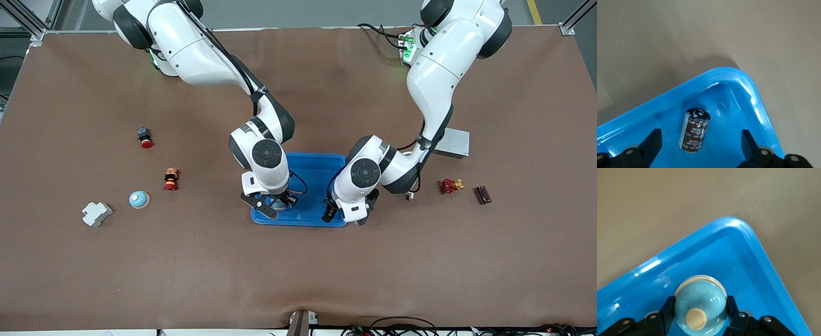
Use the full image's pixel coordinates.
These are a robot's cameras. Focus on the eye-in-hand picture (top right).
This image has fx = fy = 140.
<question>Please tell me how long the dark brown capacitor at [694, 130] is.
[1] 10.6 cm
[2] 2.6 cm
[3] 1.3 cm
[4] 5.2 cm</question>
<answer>[4] 5.2 cm</answer>
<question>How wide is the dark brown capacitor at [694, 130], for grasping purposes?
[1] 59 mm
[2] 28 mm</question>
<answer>[2] 28 mm</answer>
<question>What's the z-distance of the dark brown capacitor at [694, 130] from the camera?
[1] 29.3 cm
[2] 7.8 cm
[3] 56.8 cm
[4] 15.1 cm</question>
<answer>[4] 15.1 cm</answer>
